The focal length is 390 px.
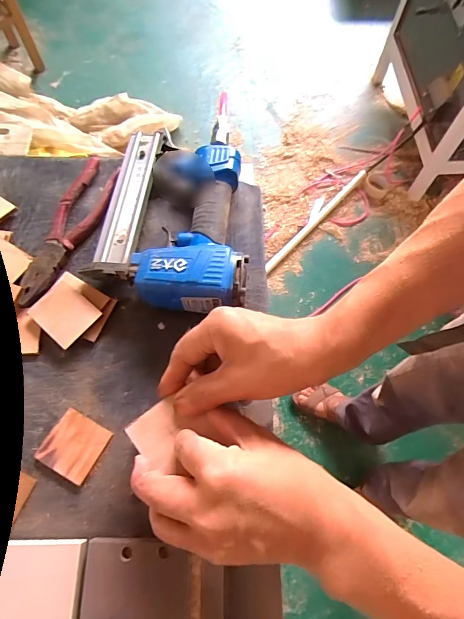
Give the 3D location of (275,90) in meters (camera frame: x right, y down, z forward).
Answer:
(0.192, -0.966, 1.701)

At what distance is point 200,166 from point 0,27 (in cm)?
182.4

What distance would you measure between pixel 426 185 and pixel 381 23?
41.59 inches

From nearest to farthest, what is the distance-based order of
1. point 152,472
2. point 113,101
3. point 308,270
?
point 152,472, point 308,270, point 113,101

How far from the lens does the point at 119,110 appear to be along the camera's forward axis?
1548mm

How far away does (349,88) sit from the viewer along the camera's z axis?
1732 mm

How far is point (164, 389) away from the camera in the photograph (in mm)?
320

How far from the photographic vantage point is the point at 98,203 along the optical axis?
1.487 feet

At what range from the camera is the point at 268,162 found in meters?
1.552

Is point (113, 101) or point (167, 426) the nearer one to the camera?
point (167, 426)

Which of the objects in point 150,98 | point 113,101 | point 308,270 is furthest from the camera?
point 150,98

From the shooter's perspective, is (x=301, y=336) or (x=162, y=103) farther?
(x=162, y=103)

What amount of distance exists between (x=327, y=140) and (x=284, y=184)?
0.312 meters

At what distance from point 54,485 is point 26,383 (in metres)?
0.101

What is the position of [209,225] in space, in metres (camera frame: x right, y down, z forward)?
(-0.024, -0.088, 0.403)

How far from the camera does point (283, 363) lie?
10.65 inches

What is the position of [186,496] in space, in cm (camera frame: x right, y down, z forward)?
(-3.1, 12.5, 25.7)

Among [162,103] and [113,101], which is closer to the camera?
[113,101]

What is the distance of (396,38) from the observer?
160.6 centimetres

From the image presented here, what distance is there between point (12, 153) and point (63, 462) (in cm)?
39.2

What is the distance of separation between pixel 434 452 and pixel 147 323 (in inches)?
43.36

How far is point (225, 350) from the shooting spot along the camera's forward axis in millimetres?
288

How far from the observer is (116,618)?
294mm
